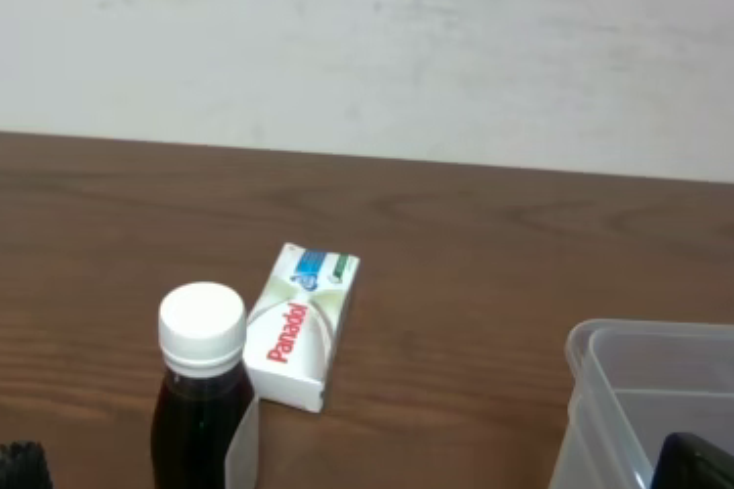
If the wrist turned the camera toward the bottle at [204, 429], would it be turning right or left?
left
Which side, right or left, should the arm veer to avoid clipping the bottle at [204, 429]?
right
